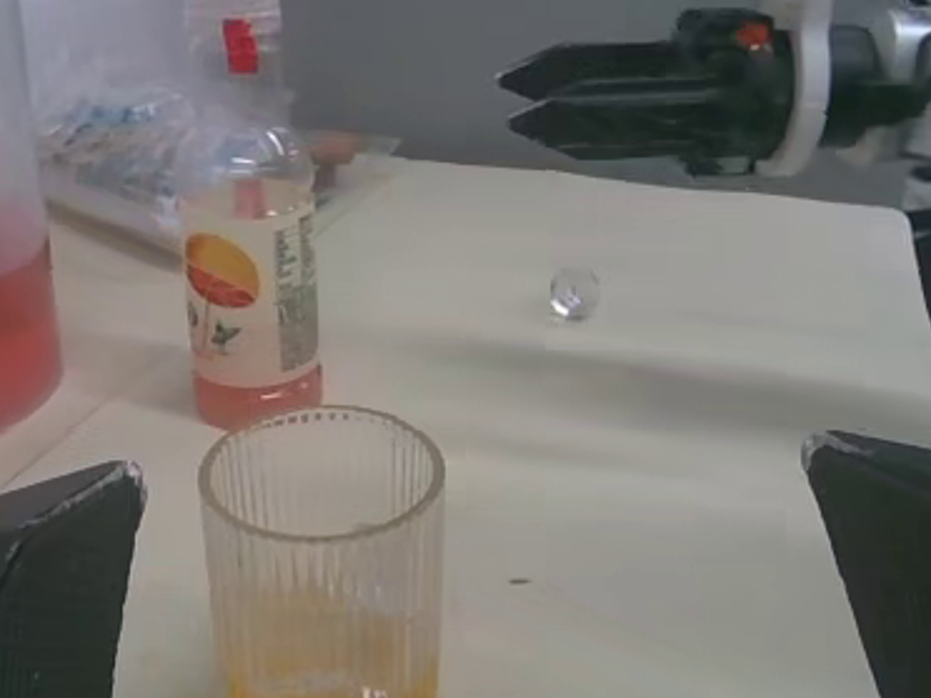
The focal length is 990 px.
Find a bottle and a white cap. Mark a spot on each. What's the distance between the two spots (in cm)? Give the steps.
Bottle: pixel (244, 163), depth ≈ 41.4 cm
White cap: pixel (216, 1), depth ≈ 39.8 cm
Gap across the image ≈ 6.3 cm
Depth gap = 41.4 − 39.8 = 1.6 cm
Distance = √(gap across the image² + depth gap²) = √(6.3² + 1.6²) = 6.5 cm
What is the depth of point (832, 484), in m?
0.095
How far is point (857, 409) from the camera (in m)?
0.472
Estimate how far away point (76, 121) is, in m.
0.720
